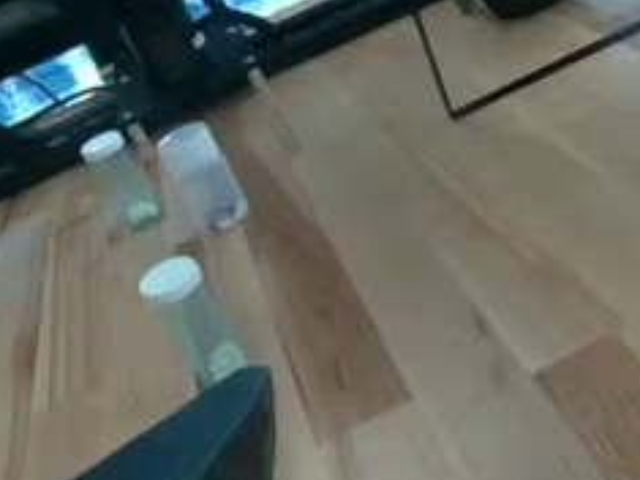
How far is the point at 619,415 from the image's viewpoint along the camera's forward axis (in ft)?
1.013

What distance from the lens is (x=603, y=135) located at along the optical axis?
470 millimetres

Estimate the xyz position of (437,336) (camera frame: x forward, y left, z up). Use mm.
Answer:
(385, -52, -42)

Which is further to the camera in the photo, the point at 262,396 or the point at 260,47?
the point at 260,47

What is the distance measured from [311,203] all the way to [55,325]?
0.543 ft

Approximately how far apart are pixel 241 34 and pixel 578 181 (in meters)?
0.397

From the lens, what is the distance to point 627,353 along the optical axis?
33.2cm

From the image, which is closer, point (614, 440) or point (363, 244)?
point (614, 440)

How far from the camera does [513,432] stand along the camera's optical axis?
1.059 ft

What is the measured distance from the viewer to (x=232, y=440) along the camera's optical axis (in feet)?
0.282

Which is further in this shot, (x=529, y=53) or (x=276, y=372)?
(x=529, y=53)

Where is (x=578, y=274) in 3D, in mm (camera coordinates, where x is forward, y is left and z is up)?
(383, -115, -15)

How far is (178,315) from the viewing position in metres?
0.388

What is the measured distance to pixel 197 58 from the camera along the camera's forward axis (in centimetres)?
74.4

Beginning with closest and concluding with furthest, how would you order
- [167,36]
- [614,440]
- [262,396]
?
1. [262,396]
2. [614,440]
3. [167,36]

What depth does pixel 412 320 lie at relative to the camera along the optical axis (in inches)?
15.85

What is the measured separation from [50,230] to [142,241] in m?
0.106

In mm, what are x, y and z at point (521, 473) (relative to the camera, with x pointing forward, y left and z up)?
(305, -71, -82)

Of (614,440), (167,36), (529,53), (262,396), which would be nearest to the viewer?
(262,396)

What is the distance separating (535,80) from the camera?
55.7 centimetres

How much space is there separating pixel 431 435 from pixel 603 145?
207 mm

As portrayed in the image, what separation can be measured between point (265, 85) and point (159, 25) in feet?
0.321

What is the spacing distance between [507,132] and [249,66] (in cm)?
28.5
